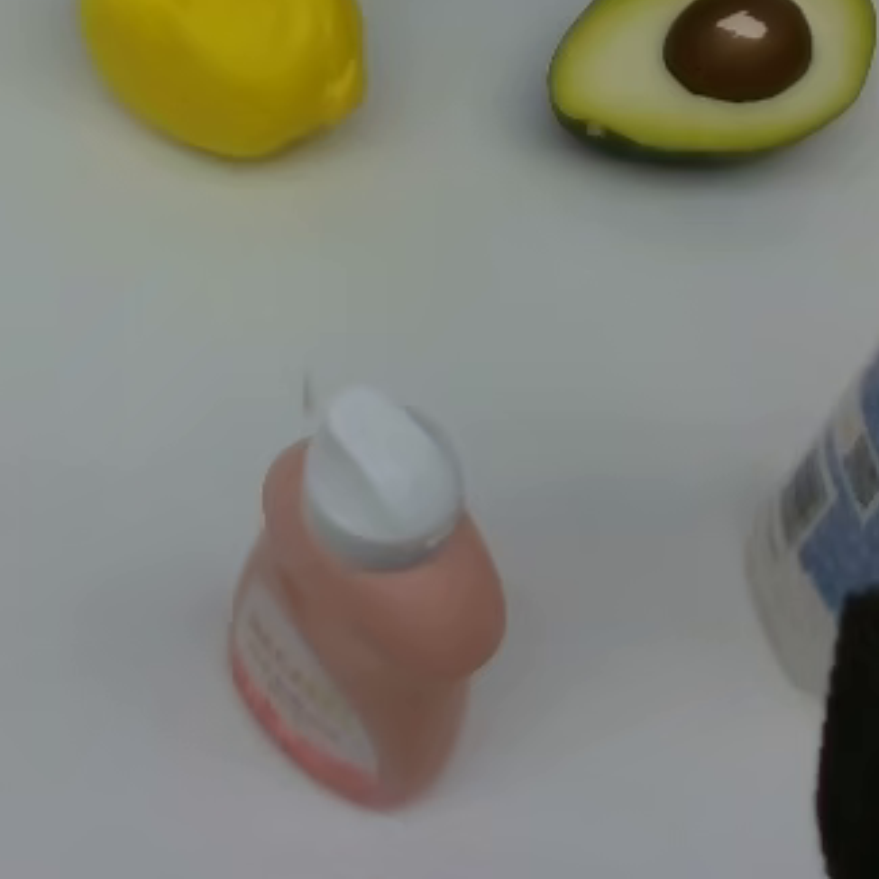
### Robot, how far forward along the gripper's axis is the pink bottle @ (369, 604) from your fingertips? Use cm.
14.1 centimeters along the approach axis.

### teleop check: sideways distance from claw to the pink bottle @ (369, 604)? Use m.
It comes to 0.019 meters to the right.

